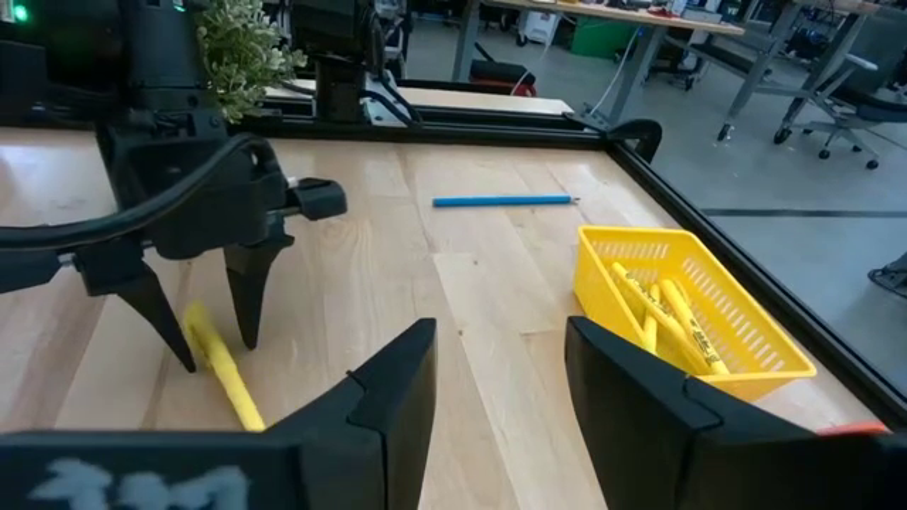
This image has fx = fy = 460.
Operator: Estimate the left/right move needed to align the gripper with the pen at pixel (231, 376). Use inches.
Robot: 5.6 in left
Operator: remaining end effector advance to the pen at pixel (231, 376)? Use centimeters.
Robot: 12.9 cm
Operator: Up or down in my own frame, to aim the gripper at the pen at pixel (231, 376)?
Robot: down
